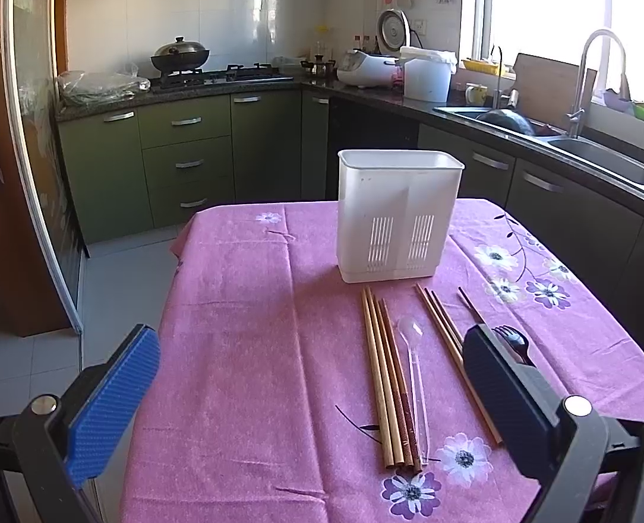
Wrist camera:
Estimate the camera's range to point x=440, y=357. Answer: 36.2 centimeters
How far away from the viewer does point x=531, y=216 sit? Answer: 87.8 centimeters
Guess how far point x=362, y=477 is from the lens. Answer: 25.2 centimeters
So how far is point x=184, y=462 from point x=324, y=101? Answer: 166.1 centimeters
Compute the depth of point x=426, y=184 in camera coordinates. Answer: 39.5 centimeters
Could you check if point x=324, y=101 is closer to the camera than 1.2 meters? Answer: no
